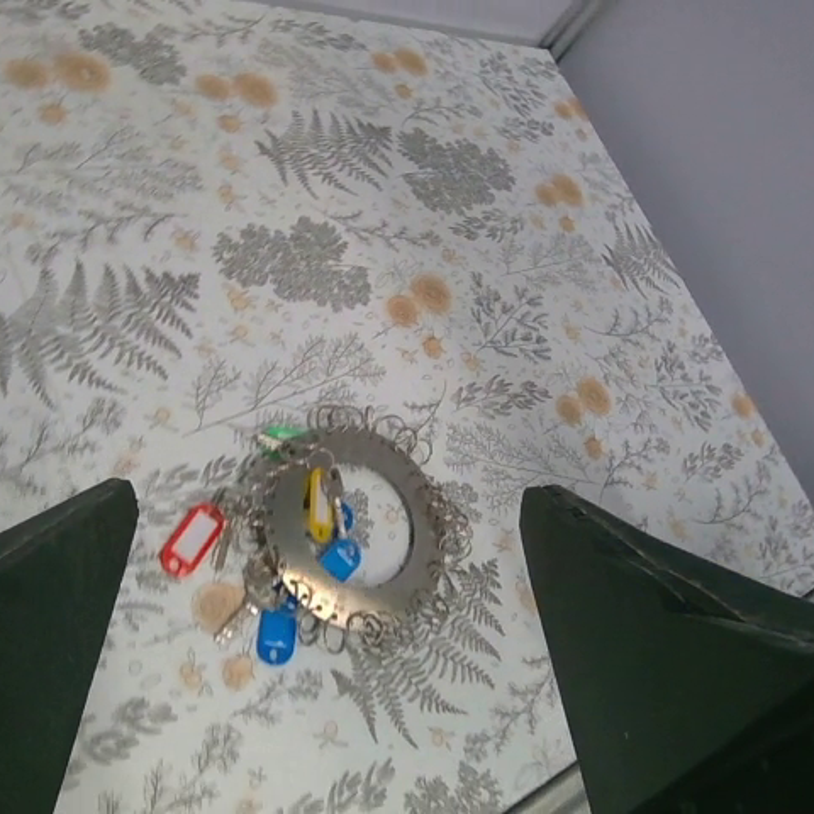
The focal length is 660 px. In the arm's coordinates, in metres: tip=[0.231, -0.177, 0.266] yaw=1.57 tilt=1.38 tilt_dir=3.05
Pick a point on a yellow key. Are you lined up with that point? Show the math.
Yellow key: pixel (321, 512)
Spot straight below the gripper: (121, 647)
Error right in the image ≈ 0.110 m
Error up in the image ≈ 0.089 m
Image right, in the arm's axes = (cos(yaw), sin(yaw)) = (cos(1.57), sin(1.57)) = (0.001, 1.000)
Image up, in the arm's axes = (-sin(yaw), cos(yaw)) = (-1.000, 0.001)
Move = error right × image right + error up × image up = 0.110 × (0.001, 1.000) + 0.089 × (-1.000, 0.001) = (-0.089, 0.110) m
Target = tip + move = (0.231, -0.177) + (-0.089, 0.110) = (0.142, -0.067) m
Distance to move = √((-0.089)² + 0.110²) = 0.141 m
Lined up (within 0.02 m)? 0.141 ≥ 0.02, so no
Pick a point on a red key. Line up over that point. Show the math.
Red key: pixel (199, 529)
Spot straight below the gripper: (121, 647)
Error right in the image ≈ 0.035 m
Error up in the image ≈ 0.070 m
Image right, in the arm's axes = (cos(yaw), sin(yaw)) = (cos(1.57), sin(1.57)) = (0.001, 1.000)
Image up, in the arm's axes = (-sin(yaw), cos(yaw)) = (-1.000, 0.001)
Move = error right × image right + error up × image up = 0.035 × (0.001, 1.000) + 0.070 × (-1.000, 0.001) = (-0.070, 0.035) m
Target = tip + move = (0.231, -0.177) + (-0.070, 0.035) = (0.161, -0.142) m
Distance to move = √((-0.070)² + 0.035²) = 0.078 m
Lined up before the move (within 0.02 m)? 0.078 ≥ 0.02, so no
